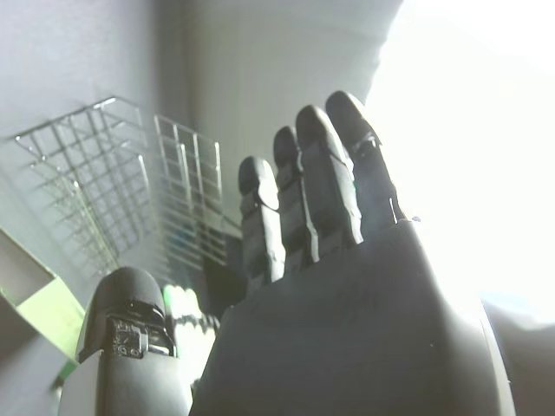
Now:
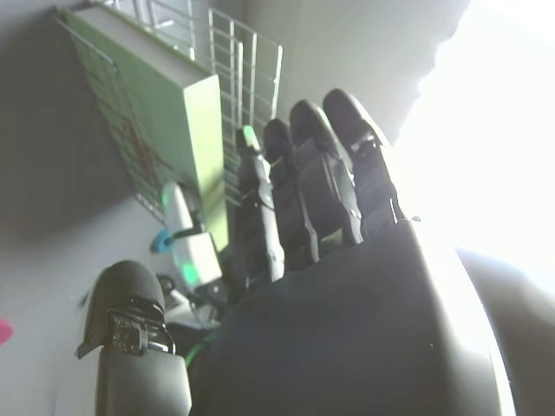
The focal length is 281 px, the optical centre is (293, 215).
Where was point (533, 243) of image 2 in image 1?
[474, 266]
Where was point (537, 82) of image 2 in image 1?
[437, 139]
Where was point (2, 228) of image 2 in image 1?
out of view
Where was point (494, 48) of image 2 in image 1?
[398, 118]
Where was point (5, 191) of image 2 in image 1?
out of view
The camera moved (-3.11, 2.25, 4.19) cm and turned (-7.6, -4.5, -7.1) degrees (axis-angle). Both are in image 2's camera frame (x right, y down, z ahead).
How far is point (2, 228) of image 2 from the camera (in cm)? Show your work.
Match in image 1: out of view, so can't triangulate
Depth ≈ 27.0 cm
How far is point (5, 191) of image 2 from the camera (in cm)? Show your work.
Match in image 1: out of view, so can't triangulate
Depth ≈ 25.4 cm
